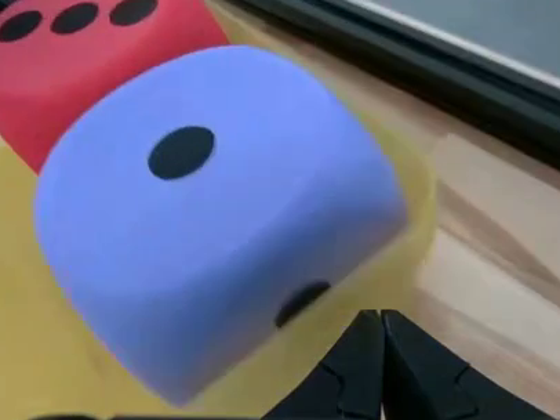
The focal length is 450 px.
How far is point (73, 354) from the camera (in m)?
0.186
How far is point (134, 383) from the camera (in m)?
0.173
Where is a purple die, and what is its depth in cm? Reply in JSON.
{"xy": [218, 195], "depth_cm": 10.0}
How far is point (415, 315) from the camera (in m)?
0.163
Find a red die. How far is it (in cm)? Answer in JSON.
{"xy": [58, 49], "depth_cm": 14.8}
